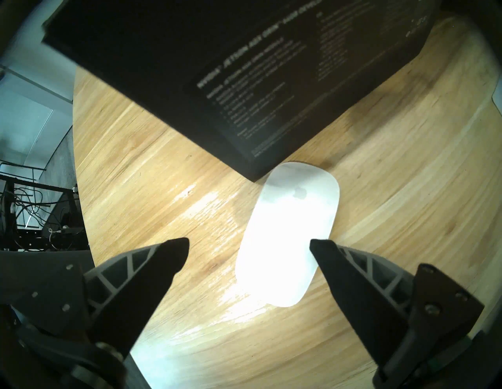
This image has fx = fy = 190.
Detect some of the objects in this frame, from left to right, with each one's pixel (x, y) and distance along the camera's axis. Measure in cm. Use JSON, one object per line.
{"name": "black box", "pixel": [249, 82], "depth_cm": 6.5}
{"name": "white computer mouse", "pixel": [297, 204], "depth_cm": 13.7}

